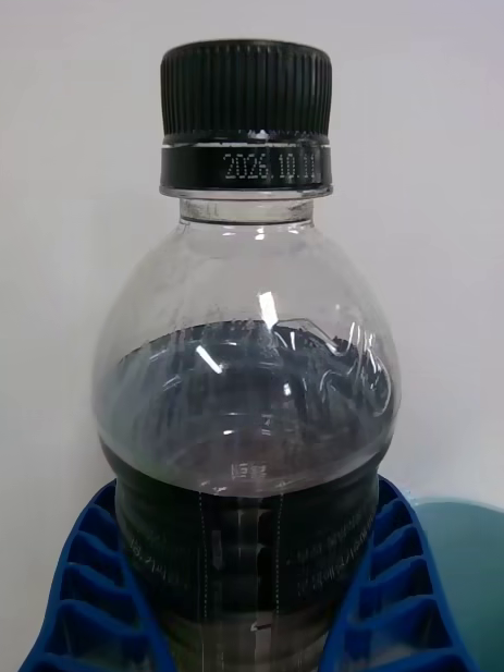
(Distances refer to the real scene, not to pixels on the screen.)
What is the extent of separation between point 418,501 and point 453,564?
67mm

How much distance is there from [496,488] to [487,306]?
171 mm

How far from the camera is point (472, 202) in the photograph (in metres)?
0.23

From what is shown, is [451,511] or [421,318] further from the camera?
[451,511]

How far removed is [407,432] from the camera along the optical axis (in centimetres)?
28.4

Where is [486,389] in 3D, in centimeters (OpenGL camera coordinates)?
(16.6, -3.8, -30.1)

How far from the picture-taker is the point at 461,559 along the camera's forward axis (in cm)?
32.9

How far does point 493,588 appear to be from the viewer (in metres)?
0.33

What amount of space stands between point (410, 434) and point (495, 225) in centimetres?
14.0

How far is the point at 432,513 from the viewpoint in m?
0.32

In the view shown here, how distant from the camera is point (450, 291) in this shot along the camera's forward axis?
25.0cm

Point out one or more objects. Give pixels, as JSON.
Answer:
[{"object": "PET bottle", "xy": [249, 404]}]

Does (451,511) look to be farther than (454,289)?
Yes

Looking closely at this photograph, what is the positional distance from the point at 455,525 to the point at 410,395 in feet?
0.43

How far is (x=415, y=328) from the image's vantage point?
0.25 m

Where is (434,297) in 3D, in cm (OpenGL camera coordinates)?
(10.6, 2.2, -24.8)

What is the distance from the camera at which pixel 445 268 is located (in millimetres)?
243
